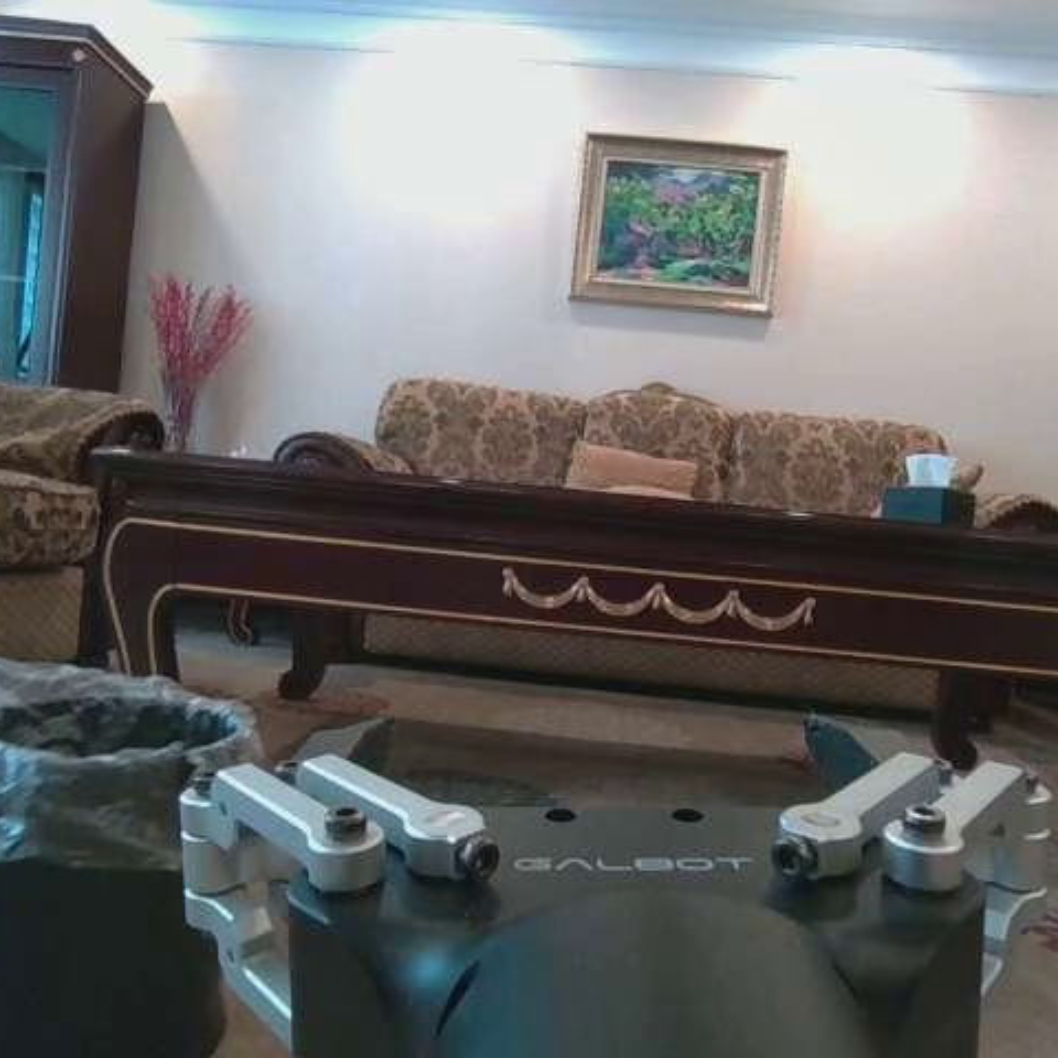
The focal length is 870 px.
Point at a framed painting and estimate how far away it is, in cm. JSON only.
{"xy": [682, 214], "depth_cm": 338.7}
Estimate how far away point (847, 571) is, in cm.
124.9
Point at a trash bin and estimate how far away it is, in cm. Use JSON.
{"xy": [54, 770], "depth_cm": 59.1}
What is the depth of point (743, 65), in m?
3.387
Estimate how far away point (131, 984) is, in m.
0.632
